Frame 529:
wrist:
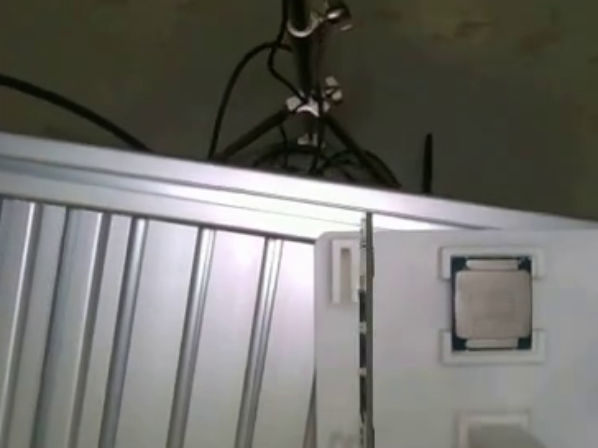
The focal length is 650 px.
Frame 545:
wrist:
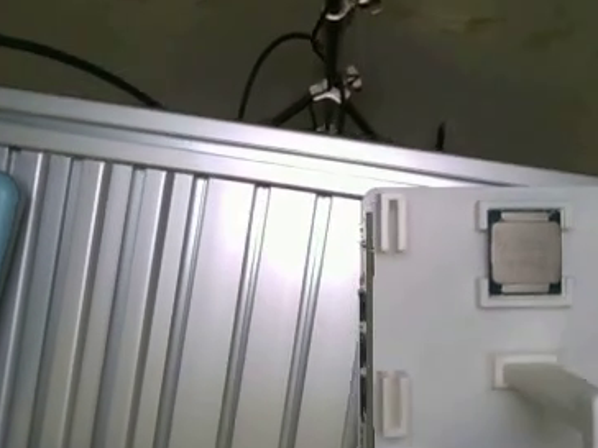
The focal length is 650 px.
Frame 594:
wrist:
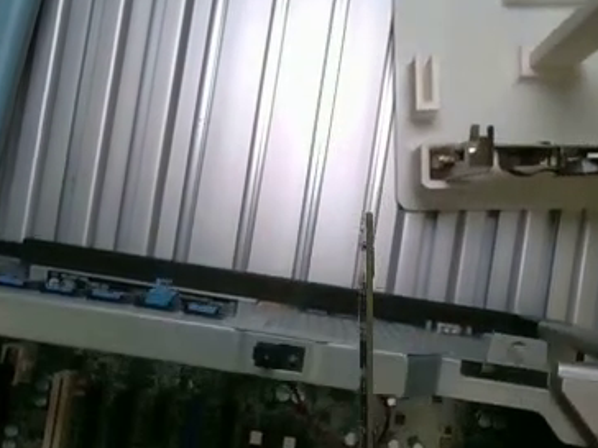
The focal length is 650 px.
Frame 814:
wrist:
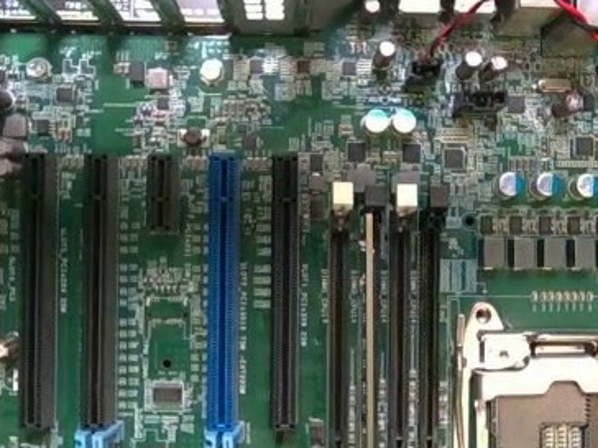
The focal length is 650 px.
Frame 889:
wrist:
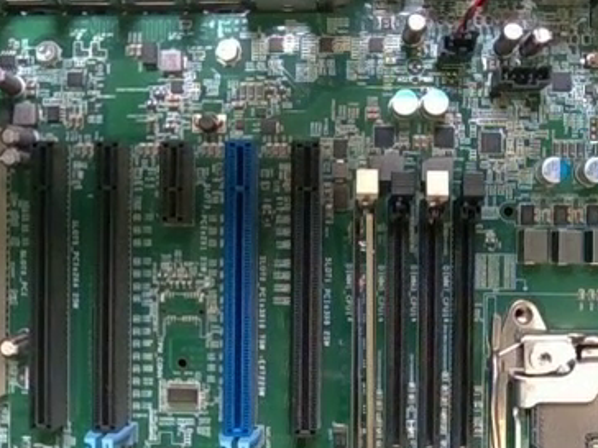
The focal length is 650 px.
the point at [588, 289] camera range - 198 millimetres
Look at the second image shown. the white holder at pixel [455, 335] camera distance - 397 millimetres
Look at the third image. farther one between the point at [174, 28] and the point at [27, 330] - The point at [174, 28]
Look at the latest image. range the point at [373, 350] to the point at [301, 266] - 34 millimetres
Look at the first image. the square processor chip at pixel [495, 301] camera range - 352 millimetres
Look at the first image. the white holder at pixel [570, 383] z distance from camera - 361 millimetres
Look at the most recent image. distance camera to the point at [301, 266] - 199 millimetres
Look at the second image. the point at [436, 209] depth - 403 millimetres
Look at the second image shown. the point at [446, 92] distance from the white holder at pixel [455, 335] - 966 millimetres
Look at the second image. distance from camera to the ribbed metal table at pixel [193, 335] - 409 millimetres
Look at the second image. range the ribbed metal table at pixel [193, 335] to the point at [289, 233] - 89 millimetres
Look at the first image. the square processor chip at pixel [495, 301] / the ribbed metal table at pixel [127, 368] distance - 214 millimetres
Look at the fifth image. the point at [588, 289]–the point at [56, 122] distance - 178 millimetres
